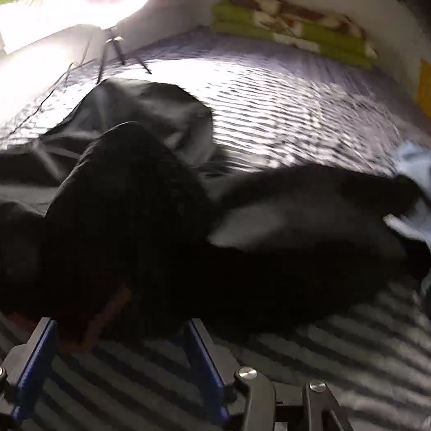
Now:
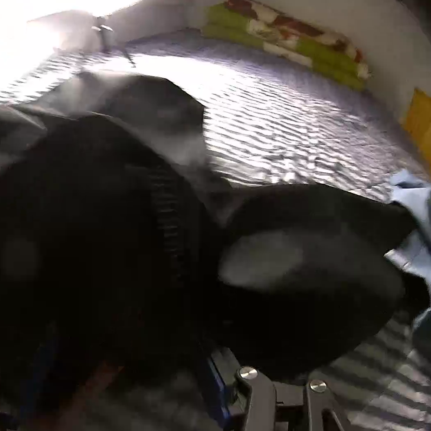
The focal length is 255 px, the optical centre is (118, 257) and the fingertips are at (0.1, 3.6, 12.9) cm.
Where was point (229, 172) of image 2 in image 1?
[233, 161]
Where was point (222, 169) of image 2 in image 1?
[226, 159]
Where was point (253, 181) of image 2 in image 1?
[255, 167]
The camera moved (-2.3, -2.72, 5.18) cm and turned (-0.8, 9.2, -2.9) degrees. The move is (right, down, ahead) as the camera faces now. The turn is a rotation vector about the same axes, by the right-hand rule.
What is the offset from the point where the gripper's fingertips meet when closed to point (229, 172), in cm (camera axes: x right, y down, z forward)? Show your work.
In image 1: (233, 161)
Lens distortion: too large to triangulate
Depth by eye ≈ 29.7 cm
Right of the camera ≈ 14.5 cm
Down from the camera ≈ -11.2 cm
Offset = (right, down, depth) - fingertips = (14.5, -11.2, 29.7) - (0.1, 3.6, 12.9) = (14.4, -14.8, 16.8) cm
Between the fingers? no
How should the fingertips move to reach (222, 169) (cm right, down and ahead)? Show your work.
In image 1: (226, 159)
Lens distortion: too large to triangulate
Depth by eye ≈ 30.1 cm
Right of the camera ≈ 13.6 cm
Down from the camera ≈ -11.6 cm
Offset = (right, down, depth) - fingertips = (13.6, -11.6, 30.1) - (0.1, 3.6, 12.9) = (13.5, -15.2, 17.2) cm
Between the fingers? no
